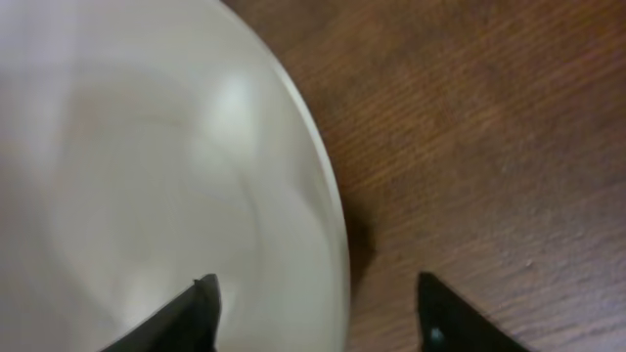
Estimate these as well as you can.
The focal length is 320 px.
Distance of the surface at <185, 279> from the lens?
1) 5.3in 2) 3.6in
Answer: 1
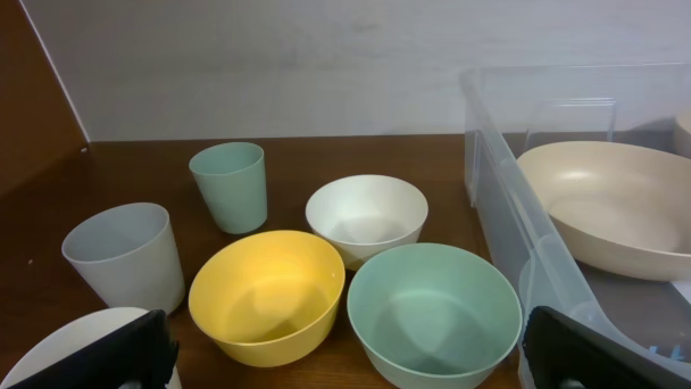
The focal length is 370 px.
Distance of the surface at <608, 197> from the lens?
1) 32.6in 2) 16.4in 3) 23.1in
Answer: 2
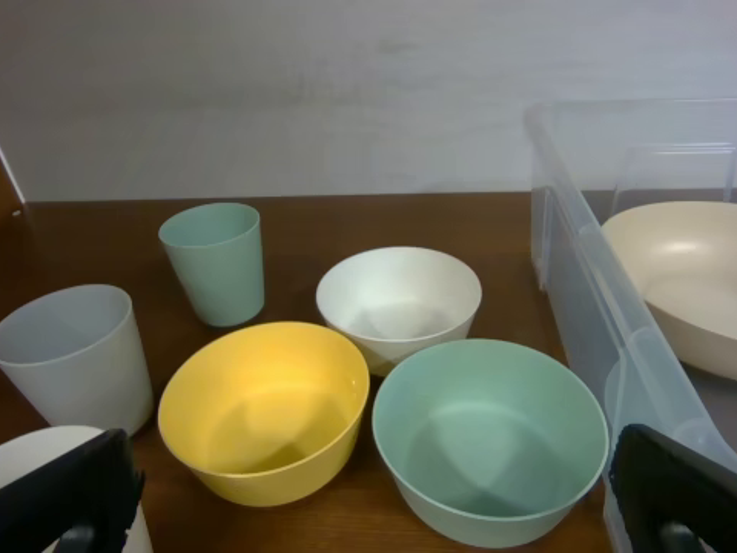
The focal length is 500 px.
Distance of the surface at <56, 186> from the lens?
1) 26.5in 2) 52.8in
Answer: 1
